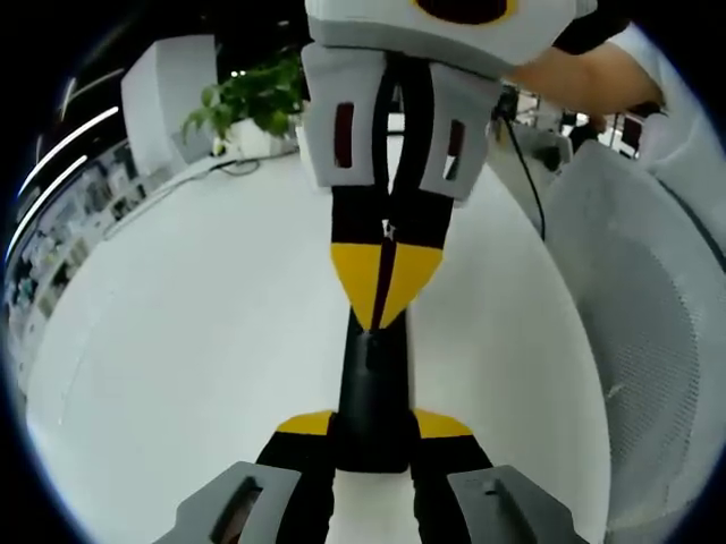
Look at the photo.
What's the depth to the black remote control seen at [371, 391]? [centimeters] Just the number. Answer: 12.3
The white tabletop seen at [204, 340] from the black remote control seen at [371, 391], distance? [centimeters] Just the number. Answer: 14.3
Find the depth of the white tabletop seen at [204, 340]. [centimeters] Just the number. Answer: 15.9
Who's closer to the camera, pixel [522, 246] or pixel [234, 442]? Answer: pixel [234, 442]
